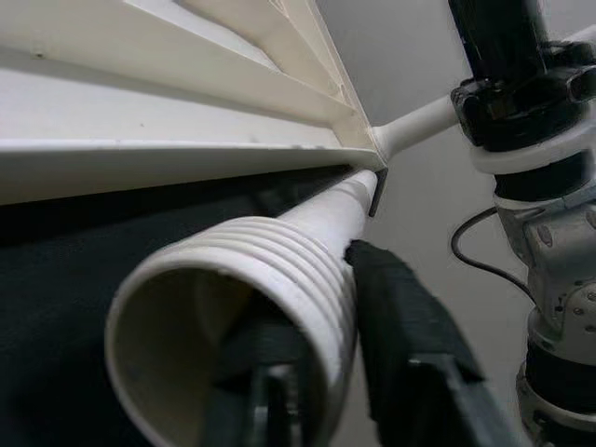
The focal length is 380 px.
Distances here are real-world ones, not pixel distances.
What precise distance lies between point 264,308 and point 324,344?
0.039 ft

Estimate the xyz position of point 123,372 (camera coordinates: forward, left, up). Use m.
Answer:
(0.074, 0.035, -0.029)

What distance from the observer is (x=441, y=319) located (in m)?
0.067

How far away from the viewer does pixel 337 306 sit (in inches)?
2.91

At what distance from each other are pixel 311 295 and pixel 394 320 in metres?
0.015

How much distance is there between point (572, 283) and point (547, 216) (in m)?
0.040

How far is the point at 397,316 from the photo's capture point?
0.067 meters

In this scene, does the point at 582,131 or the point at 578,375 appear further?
the point at 578,375

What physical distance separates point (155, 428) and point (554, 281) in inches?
8.56

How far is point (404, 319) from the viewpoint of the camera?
2.59 inches

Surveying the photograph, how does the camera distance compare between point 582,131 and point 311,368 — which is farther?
point 582,131

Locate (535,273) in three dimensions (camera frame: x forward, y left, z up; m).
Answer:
(0.220, -0.135, -0.029)

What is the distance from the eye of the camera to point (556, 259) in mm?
202

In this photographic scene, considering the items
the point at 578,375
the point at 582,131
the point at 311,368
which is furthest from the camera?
the point at 578,375

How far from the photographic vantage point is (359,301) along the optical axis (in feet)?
0.271

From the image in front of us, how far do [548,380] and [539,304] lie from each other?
0.049 m

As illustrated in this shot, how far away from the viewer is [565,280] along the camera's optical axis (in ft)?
0.680

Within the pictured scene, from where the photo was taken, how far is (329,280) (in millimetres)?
77

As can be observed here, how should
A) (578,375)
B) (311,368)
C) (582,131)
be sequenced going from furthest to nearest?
1. (578,375)
2. (582,131)
3. (311,368)

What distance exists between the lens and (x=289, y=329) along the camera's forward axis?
63 mm

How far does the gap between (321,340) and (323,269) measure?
1.8cm

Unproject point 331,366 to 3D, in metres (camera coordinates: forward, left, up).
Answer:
(0.065, -0.005, -0.024)
